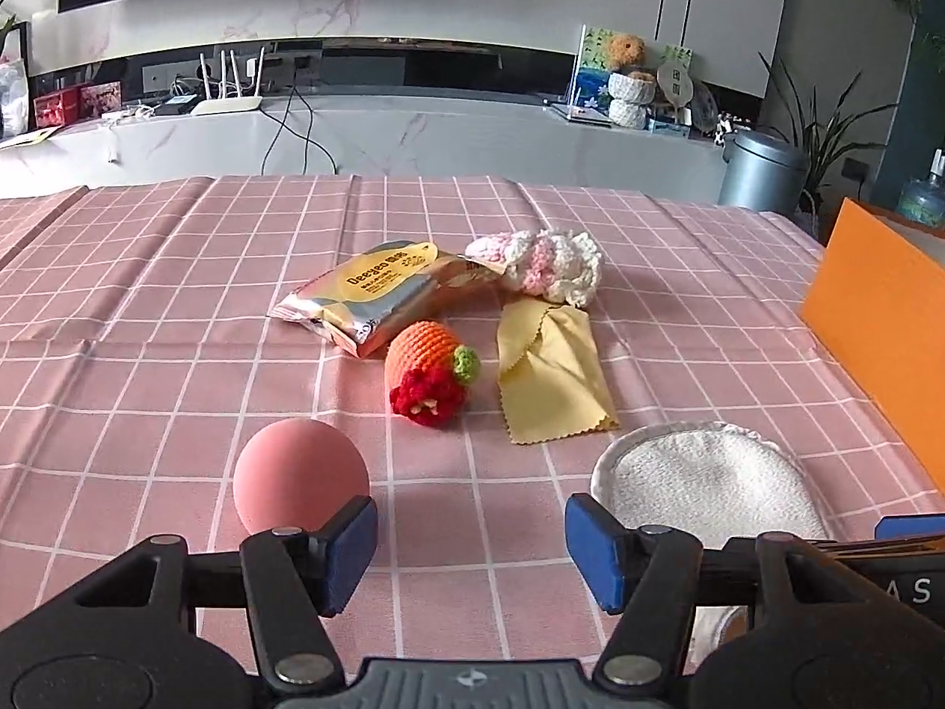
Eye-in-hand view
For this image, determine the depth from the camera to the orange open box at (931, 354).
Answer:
0.281 m.
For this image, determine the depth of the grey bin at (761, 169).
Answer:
1.357 m.
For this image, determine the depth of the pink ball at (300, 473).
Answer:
0.191 m.
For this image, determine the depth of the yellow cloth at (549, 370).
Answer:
0.314 m.
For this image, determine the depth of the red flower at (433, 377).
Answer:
0.263 m.
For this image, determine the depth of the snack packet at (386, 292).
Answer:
0.320 m.
